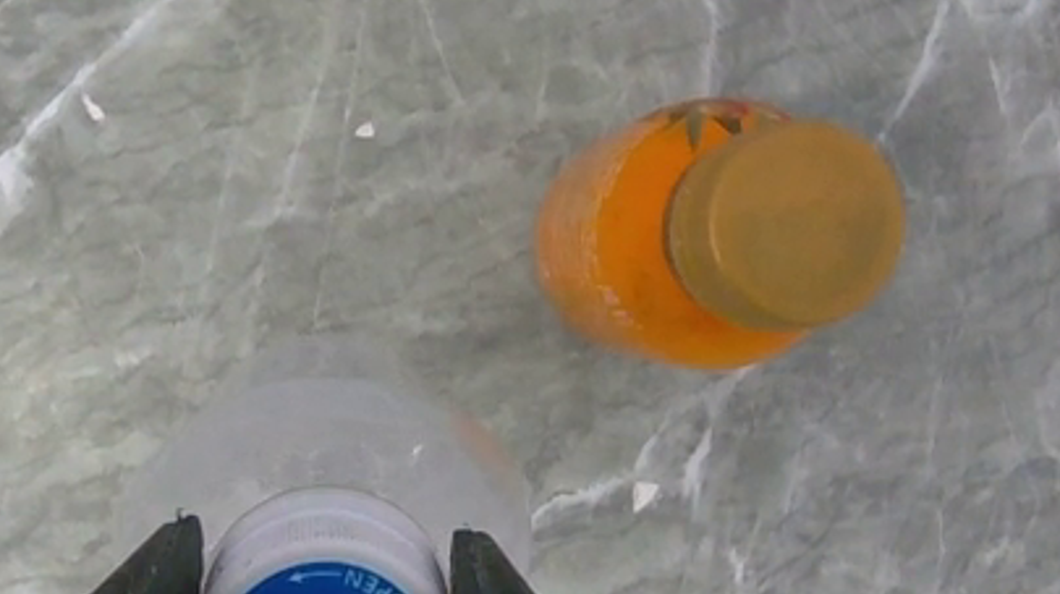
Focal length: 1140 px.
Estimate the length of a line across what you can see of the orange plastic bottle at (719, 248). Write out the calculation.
Real size ~ 5.9 cm
Endpoints: (719, 100), (719, 367)
Size in the image = 367 - 100 = 267 px
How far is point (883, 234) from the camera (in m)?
0.213
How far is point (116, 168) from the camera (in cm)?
32.2
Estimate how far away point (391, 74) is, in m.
0.323
